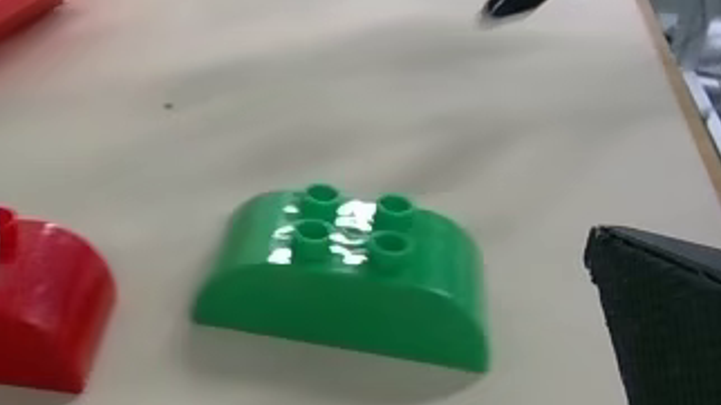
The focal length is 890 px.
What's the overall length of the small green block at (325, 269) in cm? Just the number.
5.6
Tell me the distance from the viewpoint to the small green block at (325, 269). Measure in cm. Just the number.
18.0
